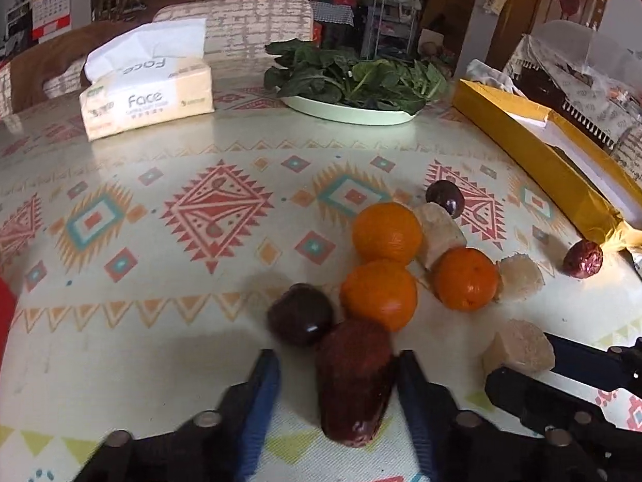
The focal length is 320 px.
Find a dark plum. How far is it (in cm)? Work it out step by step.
Location: (300, 313)
Edge pixels: (277, 340), (324, 293)
Span in pixels = √((324 - 277)² + (340 - 293)²) = 66 px
Actual span ≈ 2.7 cm
Distance = focal length · actual span / span in pixels = 320 · 2.7 / 66 = 13.1 cm
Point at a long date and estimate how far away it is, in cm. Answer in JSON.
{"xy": [355, 382], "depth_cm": 10.3}
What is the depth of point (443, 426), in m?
0.07
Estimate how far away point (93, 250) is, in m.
0.15
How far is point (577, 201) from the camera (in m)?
0.23
